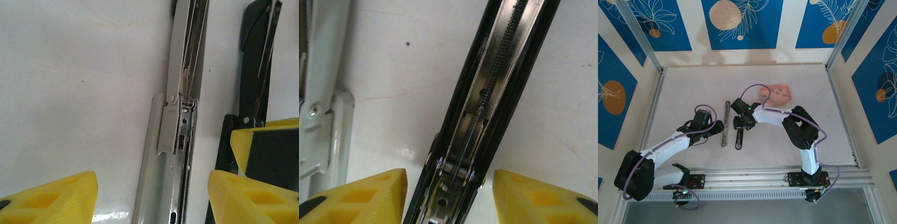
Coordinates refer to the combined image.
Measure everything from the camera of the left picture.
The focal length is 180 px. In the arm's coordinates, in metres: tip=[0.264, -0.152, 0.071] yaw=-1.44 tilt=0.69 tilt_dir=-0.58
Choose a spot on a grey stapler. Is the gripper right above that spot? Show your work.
Grey stapler: pixel (179, 116)
Where the gripper would land: (118, 160)
Offset right in the image ≈ 0.037 m
Offset up in the image ≈ 0.034 m
Image right, in the arm's axes = (cos(yaw), sin(yaw)) = (cos(-1.44), sin(-1.44)) = (0.130, -0.991)
Image up, in the arm's axes = (-sin(yaw), cos(yaw)) = (0.991, 0.130)
Move = offset right * image right + offset up * image up = 0.037 * (0.130, -0.991) + 0.034 * (0.991, 0.130) = (0.039, -0.032) m
Target = tip + move = (0.264, -0.152) + (0.039, -0.032) = (0.303, -0.184) m
Length of the move = sqrt(0.039^2 + (-0.032)^2) = 0.050 m
Lined up (within 0.02 m)? 0.050 >= 0.02, so no
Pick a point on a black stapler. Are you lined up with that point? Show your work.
Black stapler: pixel (257, 65)
Where the gripper would land: (118, 160)
Offset right in the image ≈ 0.138 m
Offset up in the image ≈ 0.085 m
Image right, in the arm's axes = (cos(yaw), sin(yaw)) = (cos(-1.44), sin(-1.44)) = (0.130, -0.991)
Image up, in the arm's axes = (-sin(yaw), cos(yaw)) = (0.991, 0.130)
Move = offset right * image right + offset up * image up = 0.138 * (0.130, -0.991) + 0.085 * (0.991, 0.130) = (0.102, -0.126) m
Target = tip + move = (0.264, -0.152) + (0.102, -0.126) = (0.366, -0.278) m
Length of the move = sqrt(0.102^2 + (-0.126)^2) = 0.162 m
Lined up (within 0.02 m)? 0.162 >= 0.02, so no
